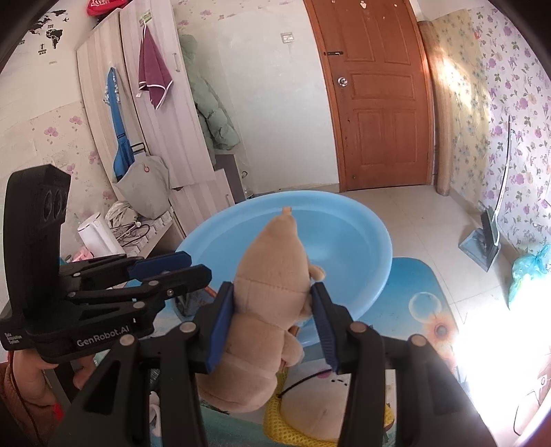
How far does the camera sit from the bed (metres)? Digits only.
not in the image

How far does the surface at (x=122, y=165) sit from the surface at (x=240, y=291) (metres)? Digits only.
1.060

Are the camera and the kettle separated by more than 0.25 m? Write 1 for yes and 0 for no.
no kettle visible

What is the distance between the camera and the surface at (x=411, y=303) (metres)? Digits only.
0.218

